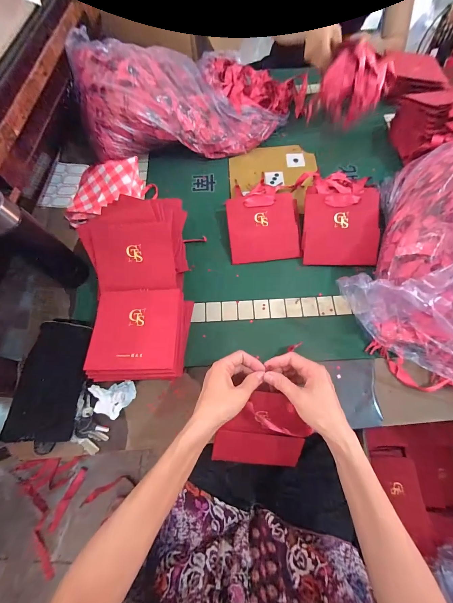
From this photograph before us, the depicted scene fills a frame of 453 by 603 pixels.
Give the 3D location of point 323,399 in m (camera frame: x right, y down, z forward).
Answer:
(0.126, 0.128, 0.348)

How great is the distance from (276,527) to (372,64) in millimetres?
897

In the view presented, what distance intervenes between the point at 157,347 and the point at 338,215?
0.422 m

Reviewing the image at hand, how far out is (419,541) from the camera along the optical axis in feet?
1.979

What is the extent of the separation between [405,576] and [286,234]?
508 millimetres

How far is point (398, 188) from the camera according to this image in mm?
522

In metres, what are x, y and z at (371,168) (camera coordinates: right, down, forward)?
(0.349, -0.320, 0.640)

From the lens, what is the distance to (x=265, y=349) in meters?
0.504

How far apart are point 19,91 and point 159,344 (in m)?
0.480

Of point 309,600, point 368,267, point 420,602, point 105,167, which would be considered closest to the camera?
point 420,602

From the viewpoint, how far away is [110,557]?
11.03 inches

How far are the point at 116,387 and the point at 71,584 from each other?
0.242 metres

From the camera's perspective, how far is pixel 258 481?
52.3cm

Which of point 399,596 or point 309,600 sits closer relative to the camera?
point 399,596

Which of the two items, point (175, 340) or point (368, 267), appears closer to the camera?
point (175, 340)

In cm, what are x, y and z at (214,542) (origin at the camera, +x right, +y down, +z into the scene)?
(-1.9, 36.8, 40.6)

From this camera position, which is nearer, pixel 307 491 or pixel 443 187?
pixel 443 187

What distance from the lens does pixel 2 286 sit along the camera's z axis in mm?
469

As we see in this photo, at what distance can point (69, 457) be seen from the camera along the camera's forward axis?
0.876 metres

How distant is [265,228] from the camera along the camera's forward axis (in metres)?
0.554

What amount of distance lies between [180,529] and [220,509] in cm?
6.8

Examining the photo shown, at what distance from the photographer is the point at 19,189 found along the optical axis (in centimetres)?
45.6

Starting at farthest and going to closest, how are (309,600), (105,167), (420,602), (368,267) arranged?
(105,167) → (368,267) → (309,600) → (420,602)
